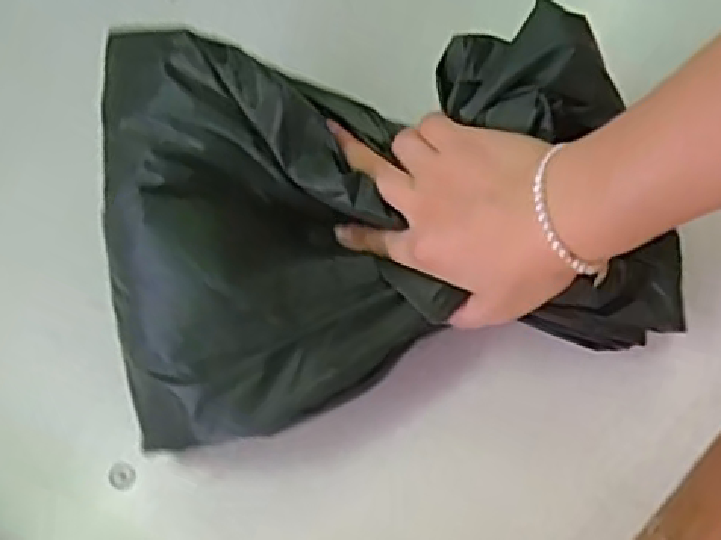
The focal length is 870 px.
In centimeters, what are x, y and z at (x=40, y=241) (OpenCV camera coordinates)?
(-19.5, -1.8, 55.5)

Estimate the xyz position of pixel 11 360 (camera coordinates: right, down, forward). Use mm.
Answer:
(-204, 54, 534)

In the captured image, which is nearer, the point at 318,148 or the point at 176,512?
the point at 318,148

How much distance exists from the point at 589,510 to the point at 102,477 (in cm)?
27.5

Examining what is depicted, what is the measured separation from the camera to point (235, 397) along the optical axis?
1.445ft

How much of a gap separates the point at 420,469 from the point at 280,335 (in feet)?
0.389

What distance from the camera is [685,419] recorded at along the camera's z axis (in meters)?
0.469

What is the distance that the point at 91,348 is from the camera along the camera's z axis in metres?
0.532

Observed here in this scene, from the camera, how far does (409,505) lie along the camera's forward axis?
18.99 inches

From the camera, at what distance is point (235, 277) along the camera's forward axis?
43.9 centimetres

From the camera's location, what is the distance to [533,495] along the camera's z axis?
0.472m

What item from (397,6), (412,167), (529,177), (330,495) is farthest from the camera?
(397,6)

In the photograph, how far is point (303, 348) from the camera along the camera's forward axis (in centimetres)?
44.0

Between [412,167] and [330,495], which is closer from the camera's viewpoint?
[412,167]

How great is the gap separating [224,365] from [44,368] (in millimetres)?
148

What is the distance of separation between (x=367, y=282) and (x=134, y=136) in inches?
5.42

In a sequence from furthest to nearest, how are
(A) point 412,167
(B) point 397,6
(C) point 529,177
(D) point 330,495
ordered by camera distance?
(B) point 397,6 → (D) point 330,495 → (A) point 412,167 → (C) point 529,177

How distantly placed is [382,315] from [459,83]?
0.127m

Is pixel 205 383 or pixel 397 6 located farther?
pixel 397 6

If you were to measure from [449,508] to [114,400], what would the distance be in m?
0.205

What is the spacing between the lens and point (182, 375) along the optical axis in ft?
1.451

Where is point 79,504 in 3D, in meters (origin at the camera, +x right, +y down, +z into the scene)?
(-0.156, 0.132, 0.503)

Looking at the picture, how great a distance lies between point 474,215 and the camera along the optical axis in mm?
413
